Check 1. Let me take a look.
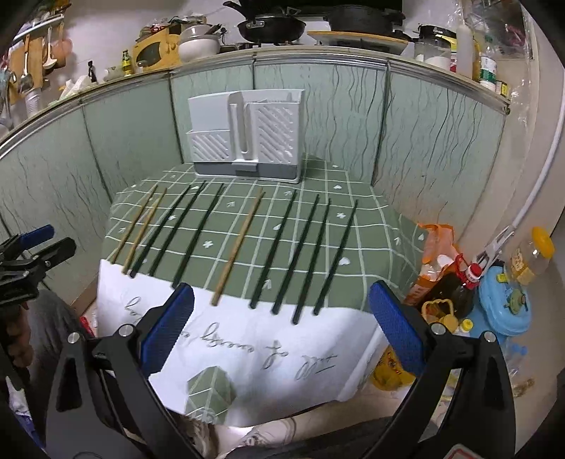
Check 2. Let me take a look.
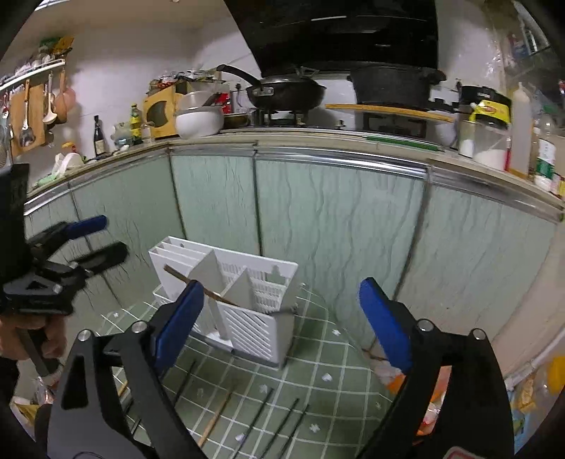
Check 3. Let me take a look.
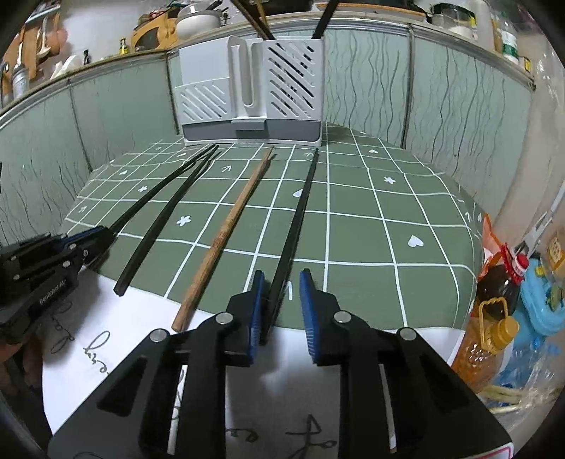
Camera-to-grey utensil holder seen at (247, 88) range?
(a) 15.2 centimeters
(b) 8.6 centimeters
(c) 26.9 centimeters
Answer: c
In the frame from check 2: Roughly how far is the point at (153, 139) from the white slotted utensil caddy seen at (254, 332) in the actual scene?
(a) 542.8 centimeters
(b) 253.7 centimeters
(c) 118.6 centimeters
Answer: c
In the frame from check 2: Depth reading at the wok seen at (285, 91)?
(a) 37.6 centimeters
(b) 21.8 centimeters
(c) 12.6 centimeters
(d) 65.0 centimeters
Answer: d
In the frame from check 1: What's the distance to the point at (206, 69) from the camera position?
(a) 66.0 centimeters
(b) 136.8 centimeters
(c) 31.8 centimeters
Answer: a
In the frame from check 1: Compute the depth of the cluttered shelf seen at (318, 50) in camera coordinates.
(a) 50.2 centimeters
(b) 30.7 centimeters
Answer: a
